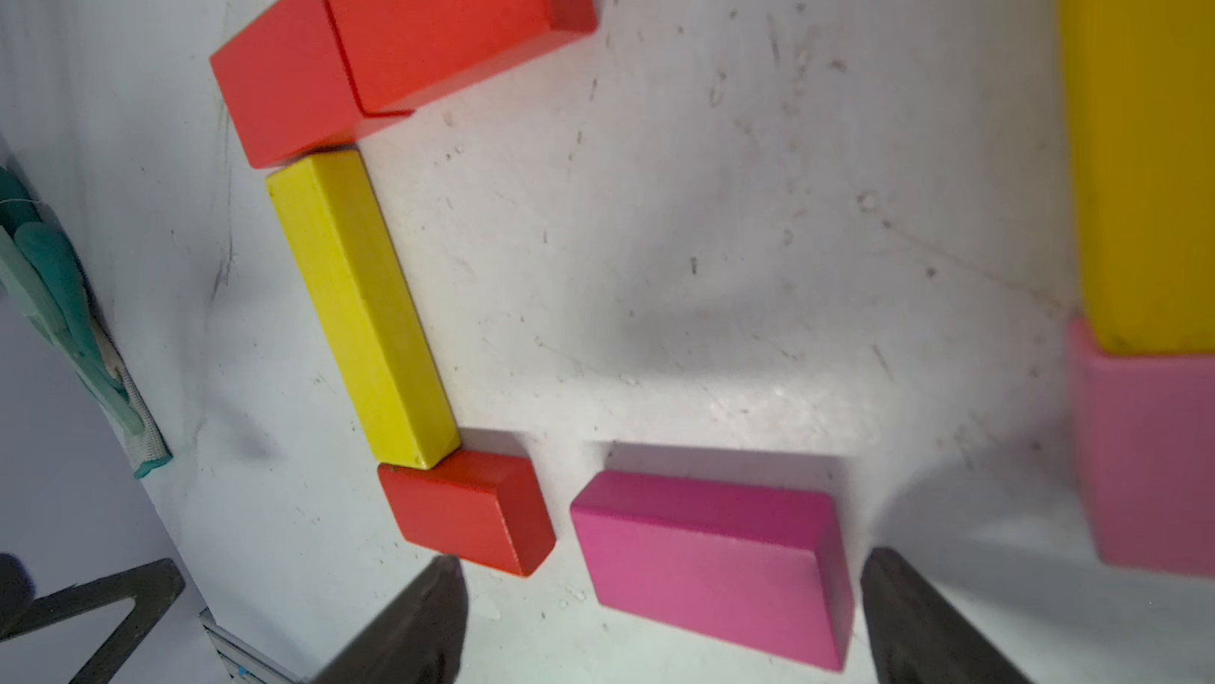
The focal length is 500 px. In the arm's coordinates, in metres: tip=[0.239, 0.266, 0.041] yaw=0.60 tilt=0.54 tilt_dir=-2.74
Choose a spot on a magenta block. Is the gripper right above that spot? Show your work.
Magenta block: at (711, 562)
Where the gripper would land: (695, 530)
Error right in the image: about 0.005 m
Error up in the image: about -0.006 m
Image right, in the arm's axes = (cos(yaw), sin(yaw)) = (cos(0.60), sin(0.60)) = (0.825, 0.565)
Image up, in the arm's axes = (-sin(yaw), cos(yaw)) = (-0.565, 0.825)
Move = error right * image right + error up * image up = 0.005 * (0.825, 0.565) + (-0.006) * (-0.565, 0.825) = (0.008, -0.002) m
New position = tip + move = (0.239, 0.266) + (0.008, -0.002) = (0.247, 0.264) m
Length of the move = sqrt(0.008^2 + (-0.002)^2) = 0.008 m
Lined up (within 0.02 m)? 0.008 < 0.02, so yes
